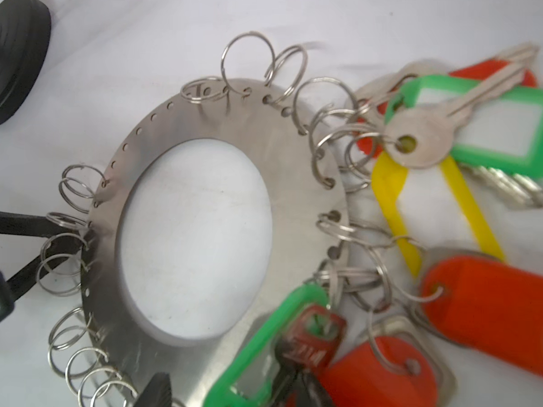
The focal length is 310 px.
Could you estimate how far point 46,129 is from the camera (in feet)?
0.677

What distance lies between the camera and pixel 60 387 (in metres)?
0.143

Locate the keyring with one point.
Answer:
[302, 156]

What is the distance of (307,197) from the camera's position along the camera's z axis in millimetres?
116

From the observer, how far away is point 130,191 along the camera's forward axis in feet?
0.508

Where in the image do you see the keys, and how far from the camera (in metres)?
(420, 142), 0.101 metres

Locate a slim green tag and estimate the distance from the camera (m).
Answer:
[259,358], 0.095 m

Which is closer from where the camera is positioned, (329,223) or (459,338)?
(459,338)

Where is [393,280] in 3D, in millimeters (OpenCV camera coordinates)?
(37, 23, 101)

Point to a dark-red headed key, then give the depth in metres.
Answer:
(313, 342), 0.091 metres

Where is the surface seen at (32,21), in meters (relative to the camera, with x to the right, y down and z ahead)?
(-0.198, -0.142, 0.233)

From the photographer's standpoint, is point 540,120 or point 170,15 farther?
point 170,15

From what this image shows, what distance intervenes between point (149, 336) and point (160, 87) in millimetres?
123

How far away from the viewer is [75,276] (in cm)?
15.9

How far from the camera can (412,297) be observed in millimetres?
95

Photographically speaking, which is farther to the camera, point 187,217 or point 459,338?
point 187,217

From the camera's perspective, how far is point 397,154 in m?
0.102

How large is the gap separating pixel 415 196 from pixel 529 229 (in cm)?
2.8

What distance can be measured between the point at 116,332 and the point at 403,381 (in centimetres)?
12.0

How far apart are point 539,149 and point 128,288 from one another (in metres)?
0.159

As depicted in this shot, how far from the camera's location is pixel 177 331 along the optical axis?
12.5 cm
